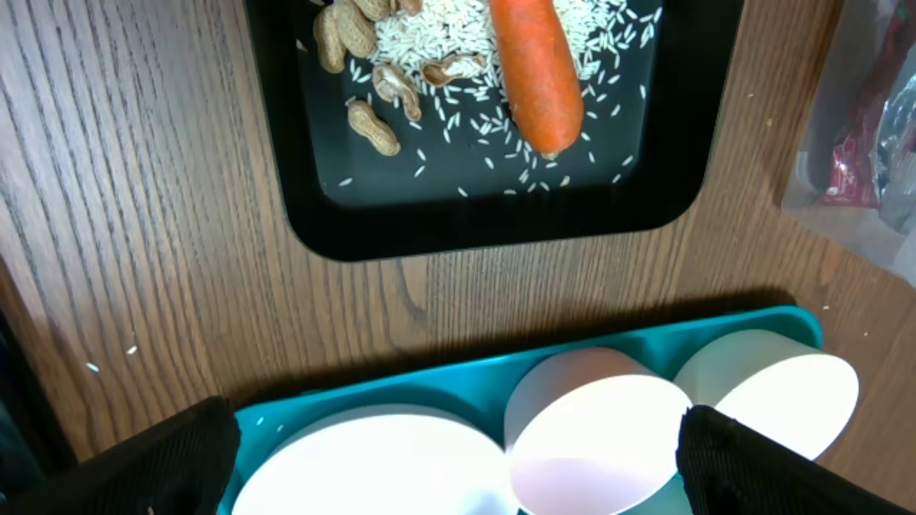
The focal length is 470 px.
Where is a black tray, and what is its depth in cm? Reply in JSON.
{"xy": [398, 215], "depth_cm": 22.9}
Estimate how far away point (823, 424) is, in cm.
30.6
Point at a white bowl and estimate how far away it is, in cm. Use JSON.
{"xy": [783, 386], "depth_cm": 28.3}
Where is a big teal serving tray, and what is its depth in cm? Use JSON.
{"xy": [465, 388], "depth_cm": 29.1}
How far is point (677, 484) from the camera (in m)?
0.38
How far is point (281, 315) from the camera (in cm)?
24.8
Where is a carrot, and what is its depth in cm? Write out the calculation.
Location: (538, 69)
Endpoints: (506, 80), (573, 66)
Size in the image = √((573 - 506)² + (80 - 66)²) = 68 px
True size ≈ 2.8 cm
Distance = focal length × true size / size in the image = 470 × 2.8 / 68 = 19.4 cm
